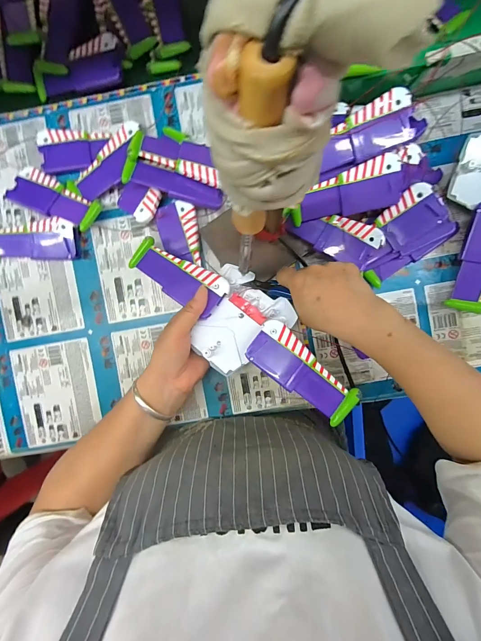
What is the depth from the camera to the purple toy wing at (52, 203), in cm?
38.1
